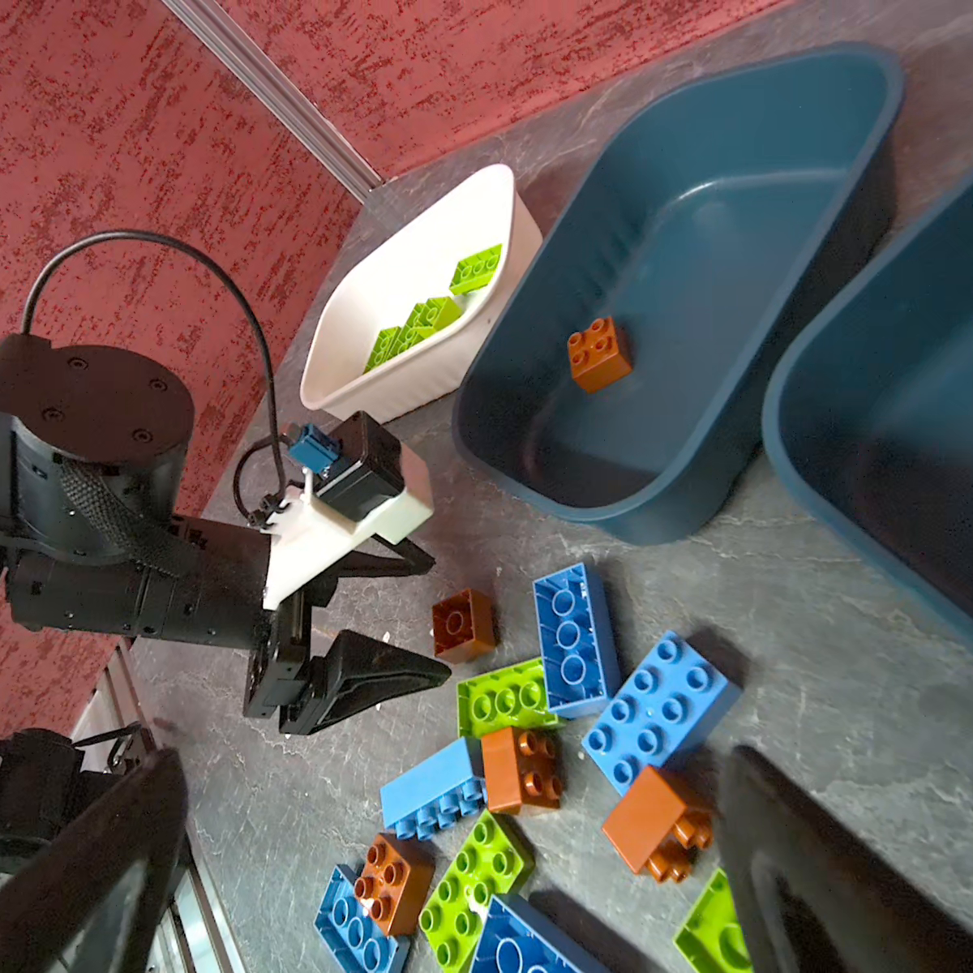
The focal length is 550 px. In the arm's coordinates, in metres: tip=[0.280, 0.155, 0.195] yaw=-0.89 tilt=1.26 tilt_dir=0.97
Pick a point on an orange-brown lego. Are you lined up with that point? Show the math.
Orange-brown lego: at (660, 822)
Where the gripper would land if lowered straight down: (764, 866)
Gap right in the picture ≈ -0.023 m
Gap up in the picture ≈ 0.012 m
Picture right, in the arm's axes = (cos(yaw), sin(yaw)) = (cos(-0.89), sin(-0.89)) = (0.629, -0.777)
Picture up, in the arm's axes = (-sin(yaw), cos(yaw)) = (0.777, 0.629)
Move = gap right × picture right + gap up × picture up = -0.023 × (0.629, -0.777) + 0.012 × (0.777, 0.629) = (-0.005, 0.025) m
Goal = tip + move = (0.280, 0.155) + (-0.005, 0.025) = (0.275, 0.180) m
Distance to move = √((-0.005)² + 0.025²) = 0.025 m
Lined up (within 0.02 m)? 0.025 ≥ 0.02, so no
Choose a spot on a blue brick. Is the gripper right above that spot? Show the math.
Blue brick: at (666, 711)
Where the gripper would land if lowered straight down: (764, 866)
Gap right in the picture ≈ -0.015 m
Gap up in the picture ≈ 0.050 m
Picture right, in the arm's axes = (cos(yaw), sin(yaw)) = (cos(-0.89), sin(-0.89)) = (0.629, -0.777)
Picture up, in the arm's axes = (-sin(yaw), cos(yaw)) = (0.777, 0.629)
Move = gap right × picture right + gap up × picture up = -0.015 × (0.629, -0.777) + 0.050 × (0.777, 0.629) = (0.029, 0.043) m
Goal = tip + move = (0.280, 0.155) + (0.029, 0.043) = (0.309, 0.198) m
Distance to move = √(0.029² + 0.043²) = 0.052 m
Lined up (within 0.02 m)? 0.052 ≥ 0.02, so no
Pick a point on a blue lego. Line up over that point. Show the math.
Blue lego: at (439, 792)
Where the gripper would land if lowered straight down: (764, 866)
Gap right in the picture ≈ -0.133 m
Gap up in the picture ≈ 0.036 m
Picture right, in the arm's axes = (cos(yaw), sin(yaw)) = (cos(-0.89), sin(-0.89)) = (0.629, -0.777)
Picture up, in the arm's axes = (-sin(yaw), cos(yaw)) = (0.777, 0.629)
Move = gap right × picture right + gap up × picture up = -0.133 × (0.629, -0.777) + 0.036 × (0.777, 0.629) = (-0.056, 0.126) m
Goal = tip + move = (0.280, 0.155) + (-0.056, 0.126) = (0.224, 0.281) m
Distance to move = √((-0.056)² + 0.126²) = 0.138 m
Lined up before the move (within 0.02 m)? 0.138 ≥ 0.02, so no
